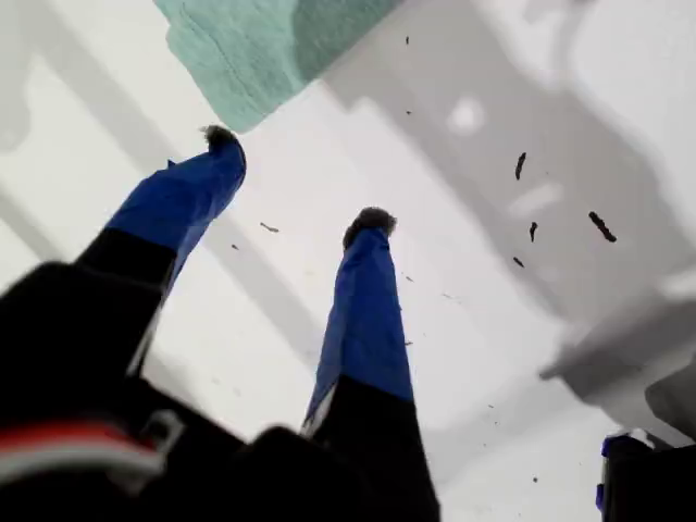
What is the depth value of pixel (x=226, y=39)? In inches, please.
9.0 inches
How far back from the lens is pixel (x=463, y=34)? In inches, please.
7.5 inches
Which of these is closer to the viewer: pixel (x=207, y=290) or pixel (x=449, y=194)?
Pixel (x=449, y=194)
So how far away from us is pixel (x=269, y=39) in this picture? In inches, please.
8.7 inches
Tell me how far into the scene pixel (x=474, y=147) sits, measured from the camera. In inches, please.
8.4 inches
